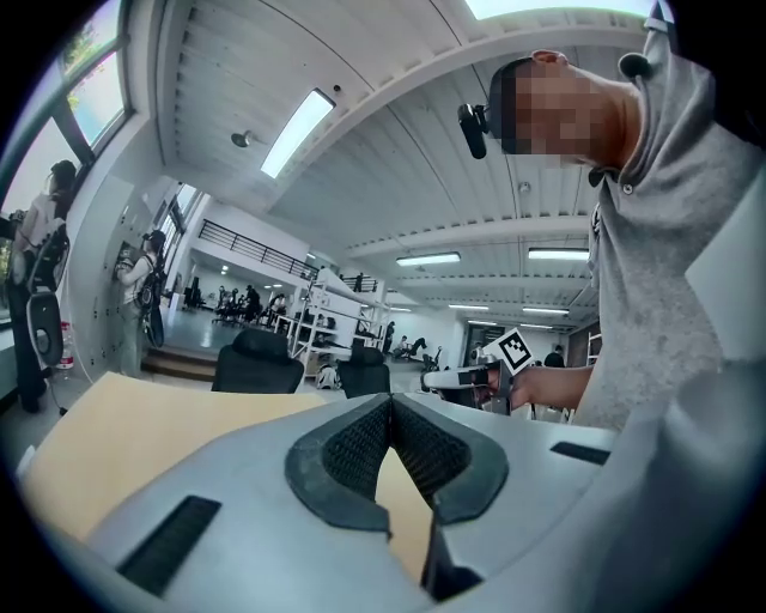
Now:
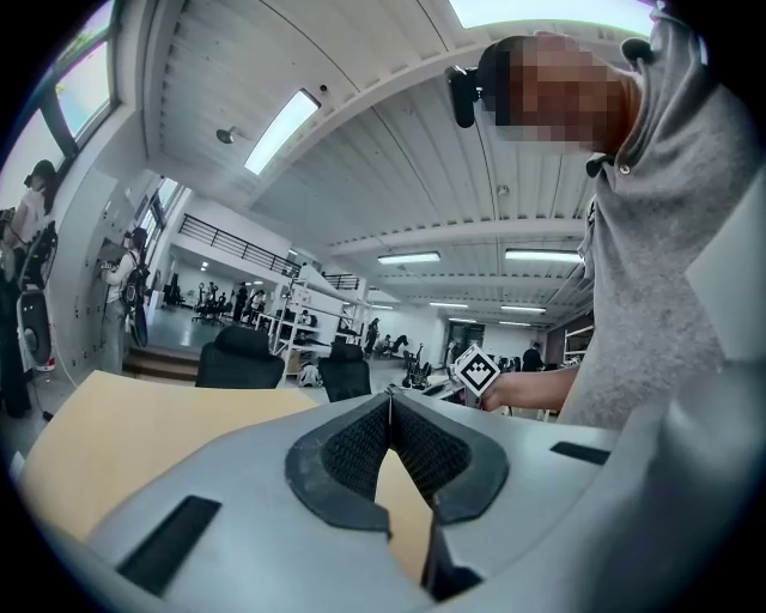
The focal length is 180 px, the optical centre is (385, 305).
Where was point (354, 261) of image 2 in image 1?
[372, 263]
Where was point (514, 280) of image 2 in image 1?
[535, 281]
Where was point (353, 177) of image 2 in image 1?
[370, 178]
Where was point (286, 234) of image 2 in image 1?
[304, 237]
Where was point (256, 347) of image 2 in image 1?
[274, 349]
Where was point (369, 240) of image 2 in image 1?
[387, 241]
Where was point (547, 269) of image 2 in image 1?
[570, 269]
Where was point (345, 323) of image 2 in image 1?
[363, 326]
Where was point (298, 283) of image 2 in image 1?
[317, 285]
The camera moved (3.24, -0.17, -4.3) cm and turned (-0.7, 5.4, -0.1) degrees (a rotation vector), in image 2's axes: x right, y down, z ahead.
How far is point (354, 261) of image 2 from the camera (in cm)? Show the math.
In image 1: (372, 263)
Lens distortion: small
Without the rotation = (372, 263) rotated by (0.7, -5.4, 0.1) degrees = (355, 260)
Shift in x = 355 − 354 = 1 px, too small to triangulate
Depth ≈ 414.8 cm
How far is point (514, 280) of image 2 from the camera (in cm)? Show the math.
In image 1: (535, 281)
Lens distortion: too large to triangulate
Depth ≈ 341.7 cm
